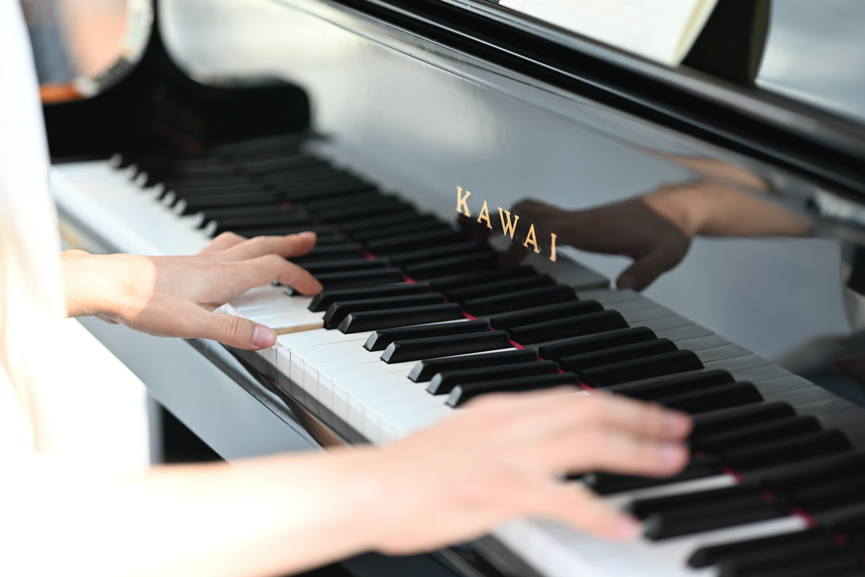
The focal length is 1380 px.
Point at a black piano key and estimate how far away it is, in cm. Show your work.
Position in the image: (762, 545)
Opposite edges: (688, 559), (833, 536)
Size in pixels = sqrt((833 - 688)^2 + (559 - 536)^2) = 147 px
Physical size: about 8.0 cm
Depth = focal length * physical size / size in pixels = 1380 * 8.0 / 147 = 75.1 cm
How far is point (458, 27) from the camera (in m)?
1.00
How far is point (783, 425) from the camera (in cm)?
81.4
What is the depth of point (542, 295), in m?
0.96
